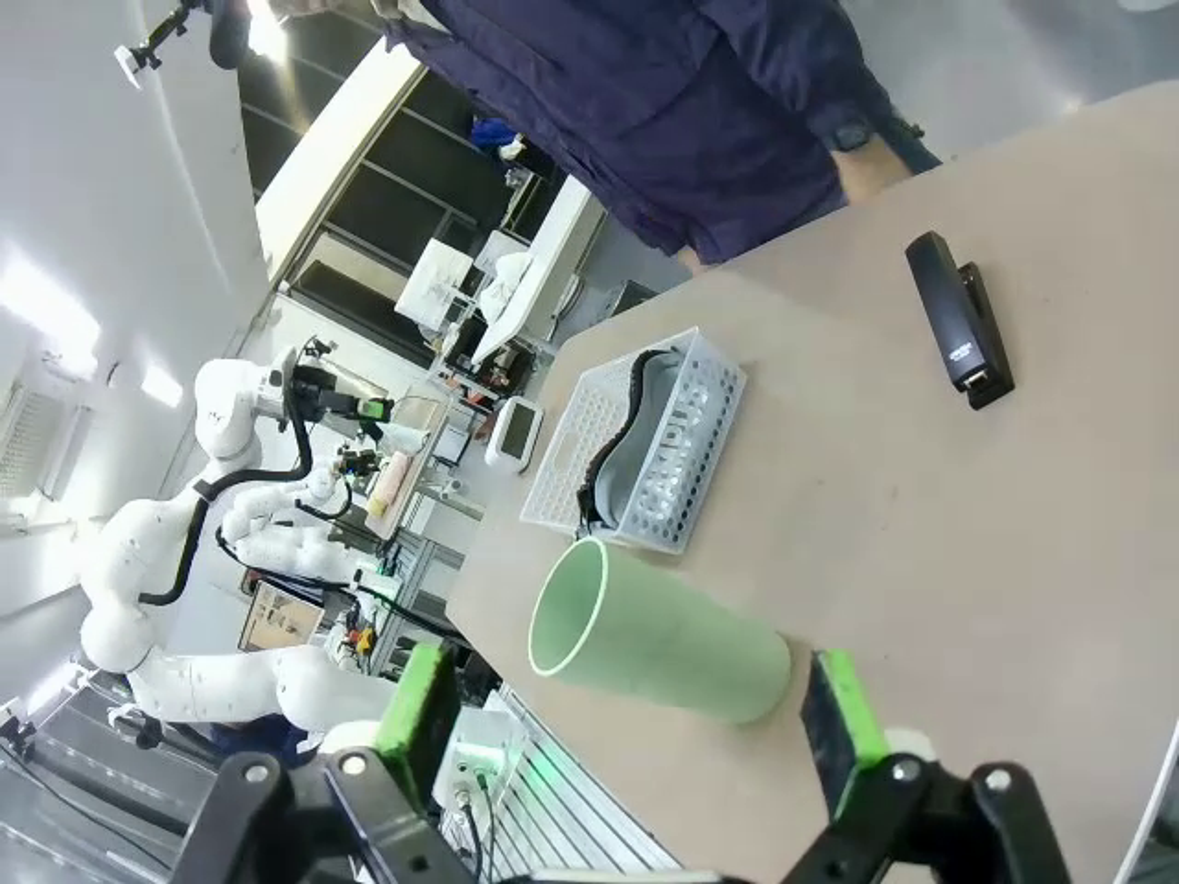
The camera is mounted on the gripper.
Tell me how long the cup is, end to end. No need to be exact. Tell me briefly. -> Judging from the image, the cup is about 17 centimetres long.
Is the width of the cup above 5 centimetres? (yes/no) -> Yes.
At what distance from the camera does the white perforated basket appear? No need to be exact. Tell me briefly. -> The distance from the camera to the white perforated basket is 60 centimetres.
